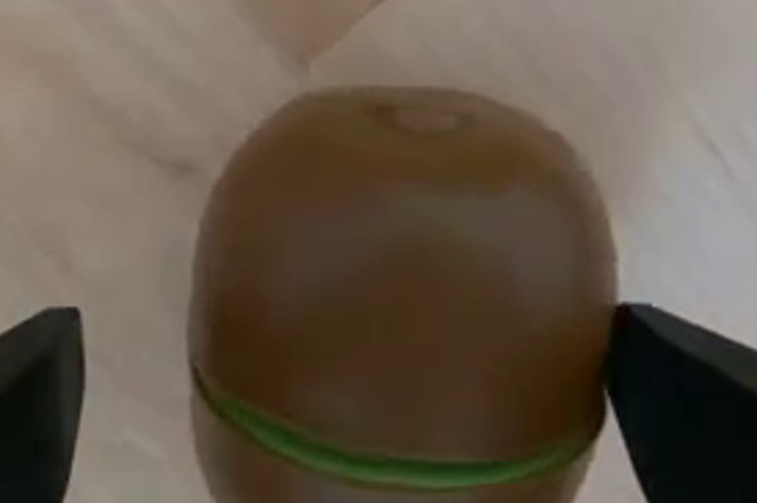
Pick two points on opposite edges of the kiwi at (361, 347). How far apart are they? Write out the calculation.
Real span ≈ 5.0 cm
Endpoints: (190, 331), (599, 371)
Apparent span = sqrt((599 - 190)^2 + (371 - 331)^2) = 411 px
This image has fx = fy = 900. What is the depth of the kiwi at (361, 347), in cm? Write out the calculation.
Depth = focal length * real span / apparent span = 900 * 5.0 / 411 = 10.9 cm
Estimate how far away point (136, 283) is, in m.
0.150
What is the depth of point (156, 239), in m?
0.148
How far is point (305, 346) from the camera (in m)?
0.105
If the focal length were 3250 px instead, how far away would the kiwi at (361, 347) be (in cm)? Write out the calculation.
Depth = focal length * real span / apparent span = 3250 * 5.0 / 411 = 39.5 cm
